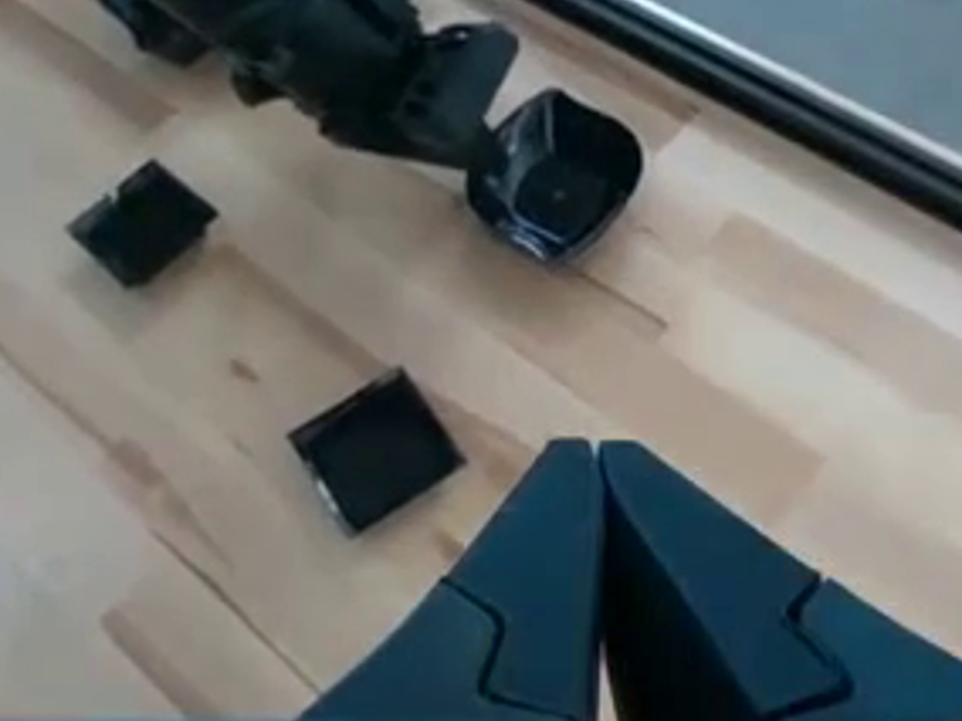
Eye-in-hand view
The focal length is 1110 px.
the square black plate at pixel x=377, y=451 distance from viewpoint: 20.1 inches.
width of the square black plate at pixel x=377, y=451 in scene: 2.4 inches.
